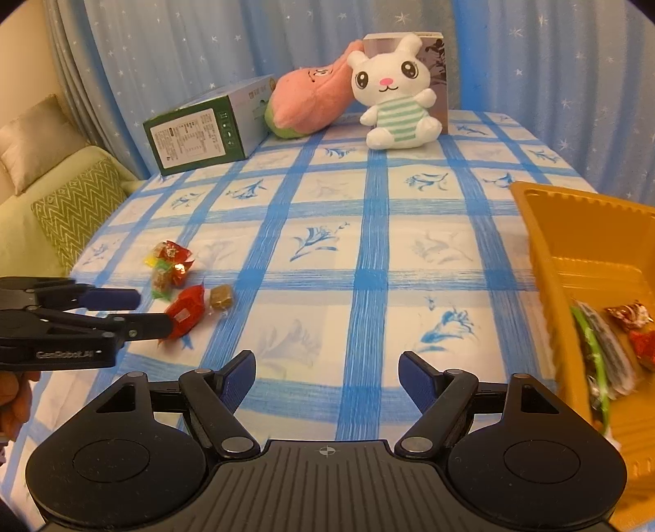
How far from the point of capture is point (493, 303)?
0.223m

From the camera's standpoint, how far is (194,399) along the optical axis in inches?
2.90

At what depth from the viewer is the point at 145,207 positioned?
1.493ft

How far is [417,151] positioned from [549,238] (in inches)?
10.08

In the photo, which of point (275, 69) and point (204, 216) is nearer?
point (204, 216)

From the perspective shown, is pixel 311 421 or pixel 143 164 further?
pixel 143 164

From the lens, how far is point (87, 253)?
393mm

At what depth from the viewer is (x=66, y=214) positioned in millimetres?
818

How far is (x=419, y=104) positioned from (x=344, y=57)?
0.580 feet

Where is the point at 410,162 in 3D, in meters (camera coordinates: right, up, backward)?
(0.119, 0.170, -0.397)

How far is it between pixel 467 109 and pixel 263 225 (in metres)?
0.592

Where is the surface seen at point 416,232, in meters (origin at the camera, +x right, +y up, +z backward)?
(0.090, 0.051, -0.295)

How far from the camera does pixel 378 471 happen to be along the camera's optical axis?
50 millimetres

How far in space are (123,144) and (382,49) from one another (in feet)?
4.094

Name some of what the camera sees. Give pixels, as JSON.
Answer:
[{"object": "orange tray", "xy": [545, 229]}]

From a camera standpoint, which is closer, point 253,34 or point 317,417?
point 317,417

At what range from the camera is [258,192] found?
0.399 meters

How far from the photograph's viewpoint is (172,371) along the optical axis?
0.227 m
